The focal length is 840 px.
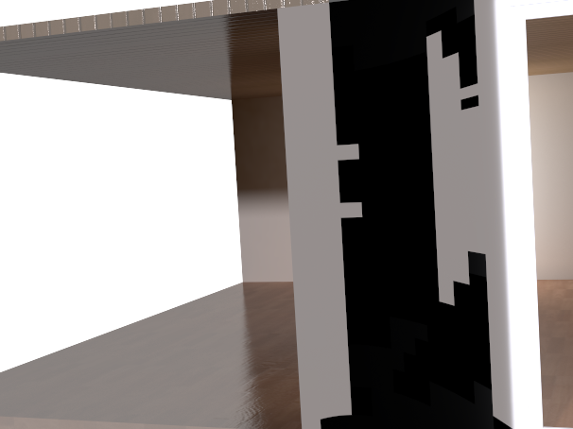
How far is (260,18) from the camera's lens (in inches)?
220

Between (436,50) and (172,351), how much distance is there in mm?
4358

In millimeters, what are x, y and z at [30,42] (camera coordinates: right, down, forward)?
(-1846, -1242, 6170)

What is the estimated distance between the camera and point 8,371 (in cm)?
770

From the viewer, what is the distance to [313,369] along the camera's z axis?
5347mm

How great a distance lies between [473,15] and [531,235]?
4.35 ft

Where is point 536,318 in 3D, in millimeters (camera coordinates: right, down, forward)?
(1464, 612, 4841)

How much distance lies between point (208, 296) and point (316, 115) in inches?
257

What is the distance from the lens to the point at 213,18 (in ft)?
18.0

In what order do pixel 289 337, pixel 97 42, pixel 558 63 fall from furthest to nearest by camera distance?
1. pixel 558 63
2. pixel 289 337
3. pixel 97 42

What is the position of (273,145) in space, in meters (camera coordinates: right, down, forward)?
(-0.18, -1.01, 12.21)

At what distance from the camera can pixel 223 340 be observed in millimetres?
8423

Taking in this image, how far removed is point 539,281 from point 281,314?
11.8 ft

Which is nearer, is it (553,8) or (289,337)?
(553,8)

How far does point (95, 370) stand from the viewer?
295 inches

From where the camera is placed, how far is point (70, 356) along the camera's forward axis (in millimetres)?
8159

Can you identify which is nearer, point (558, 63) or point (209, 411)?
point (209, 411)

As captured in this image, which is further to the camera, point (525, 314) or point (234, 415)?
point (234, 415)

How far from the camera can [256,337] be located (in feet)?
27.7

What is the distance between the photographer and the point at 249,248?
40.9 feet

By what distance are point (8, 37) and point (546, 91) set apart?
23.5 feet

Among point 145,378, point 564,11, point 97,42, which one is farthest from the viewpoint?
point 145,378

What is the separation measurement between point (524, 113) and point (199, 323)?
551 centimetres
